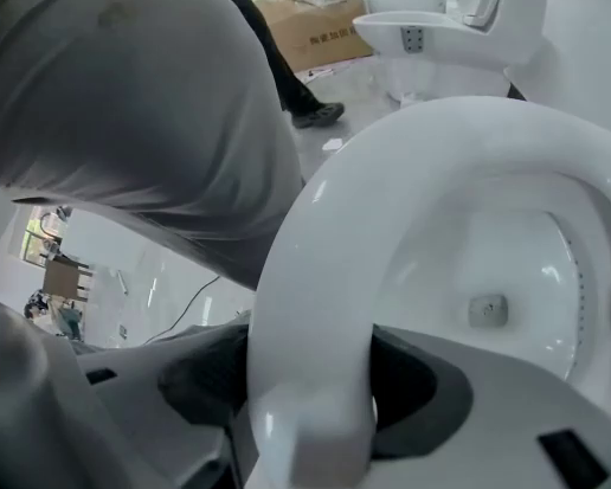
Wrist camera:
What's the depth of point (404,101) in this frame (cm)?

~55.3 cm

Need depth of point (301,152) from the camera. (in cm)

~73.8 cm

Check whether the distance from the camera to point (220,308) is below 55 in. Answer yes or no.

yes

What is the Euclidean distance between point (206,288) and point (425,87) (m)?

~1.241 m

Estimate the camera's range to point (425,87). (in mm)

~492 mm

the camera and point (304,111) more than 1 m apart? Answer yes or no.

no

